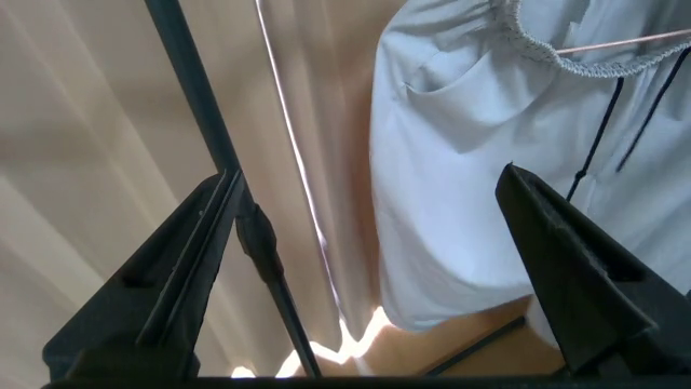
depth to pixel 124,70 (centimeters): 37.8
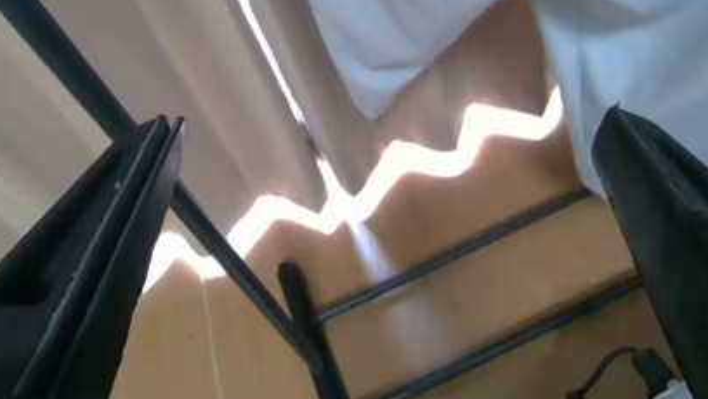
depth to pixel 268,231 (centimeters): 89.8
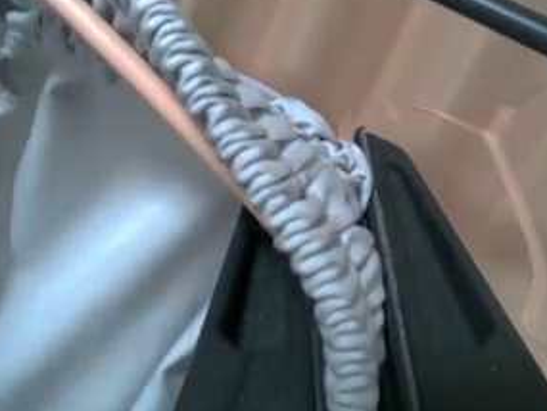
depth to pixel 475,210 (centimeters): 61.5
